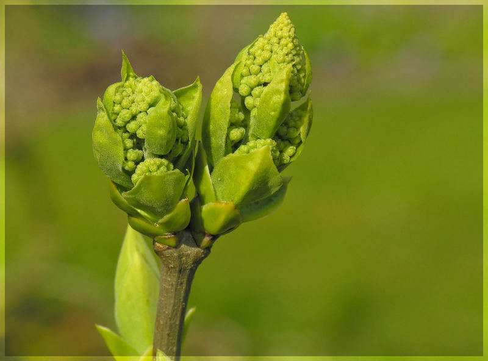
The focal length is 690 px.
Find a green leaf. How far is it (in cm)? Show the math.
Pixel: (136, 291)
Edges: (135, 230), (138, 353)
Apparent span = √((138 − 135)² + (353 − 230)²) = 123 px
Actual span ≈ 1.8 cm
Depth = focal length × actual span ÷ apparent span = 690 × 1.8 ÷ 123 = 10.1 cm
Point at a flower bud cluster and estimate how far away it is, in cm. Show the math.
Pixel: (270, 55)
Edges: (247, 108), (292, 24)
Apparent span = √((292 − 247)² + (108 − 24)²) = 95 px
Actual span ≈ 1.1 cm
Depth = focal length × actual span ÷ apparent span = 690 × 1.1 ÷ 95 = 8.0 cm
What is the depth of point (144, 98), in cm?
7.5
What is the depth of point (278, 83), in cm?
7.5
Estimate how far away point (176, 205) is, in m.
0.078
